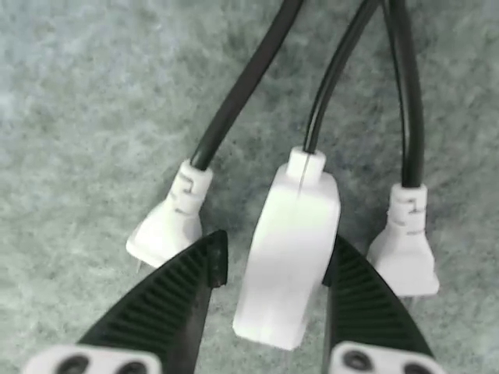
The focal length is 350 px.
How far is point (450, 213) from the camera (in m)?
0.122
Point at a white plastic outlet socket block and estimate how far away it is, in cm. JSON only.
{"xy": [292, 248], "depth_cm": 10.5}
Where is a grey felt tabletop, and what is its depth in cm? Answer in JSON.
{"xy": [77, 93], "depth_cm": 11.2}
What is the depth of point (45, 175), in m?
0.123
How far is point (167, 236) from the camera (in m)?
0.116
